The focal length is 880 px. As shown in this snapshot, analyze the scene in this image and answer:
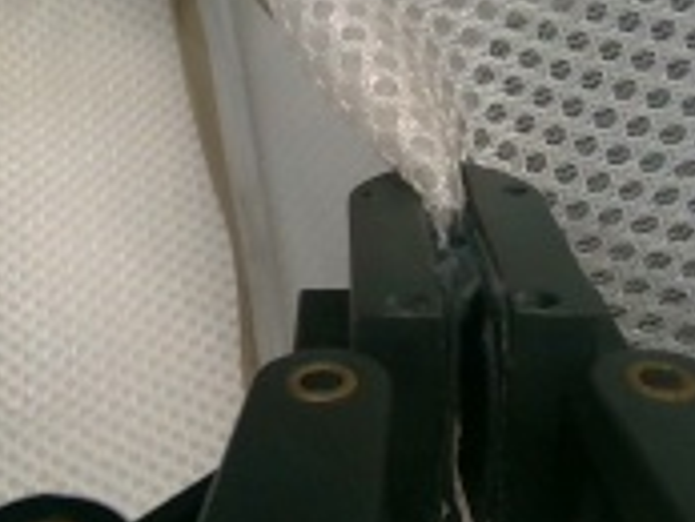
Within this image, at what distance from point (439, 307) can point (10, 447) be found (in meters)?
0.139

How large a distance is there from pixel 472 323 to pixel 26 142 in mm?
163

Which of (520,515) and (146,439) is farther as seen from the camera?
(146,439)

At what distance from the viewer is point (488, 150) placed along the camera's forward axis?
147 mm

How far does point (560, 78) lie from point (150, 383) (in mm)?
108

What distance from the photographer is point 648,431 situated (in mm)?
66

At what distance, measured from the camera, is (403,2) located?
0.140 metres

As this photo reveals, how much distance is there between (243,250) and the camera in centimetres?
19.5

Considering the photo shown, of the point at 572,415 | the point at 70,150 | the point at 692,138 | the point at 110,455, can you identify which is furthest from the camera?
the point at 70,150

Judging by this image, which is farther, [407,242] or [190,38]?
[190,38]

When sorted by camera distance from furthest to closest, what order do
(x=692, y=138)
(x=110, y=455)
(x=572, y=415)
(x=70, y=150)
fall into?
(x=70, y=150) > (x=110, y=455) > (x=692, y=138) > (x=572, y=415)

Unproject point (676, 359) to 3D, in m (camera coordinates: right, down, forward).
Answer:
(0.028, 0.008, 0.074)

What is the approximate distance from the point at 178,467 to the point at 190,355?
0.078ft

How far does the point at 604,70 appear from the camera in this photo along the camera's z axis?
14.1cm

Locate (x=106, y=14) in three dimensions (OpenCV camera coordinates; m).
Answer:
(-0.064, -0.065, 0.228)

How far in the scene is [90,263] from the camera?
205mm

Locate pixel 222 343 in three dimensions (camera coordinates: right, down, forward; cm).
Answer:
(-2.7, 1.8, 19.3)

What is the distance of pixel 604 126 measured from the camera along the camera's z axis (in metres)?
0.143

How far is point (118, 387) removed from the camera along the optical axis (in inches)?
7.58

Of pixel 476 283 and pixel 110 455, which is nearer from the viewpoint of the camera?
pixel 476 283

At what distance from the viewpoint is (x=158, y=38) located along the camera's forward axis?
22.3 cm

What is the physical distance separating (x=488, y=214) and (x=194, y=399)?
11.0 centimetres
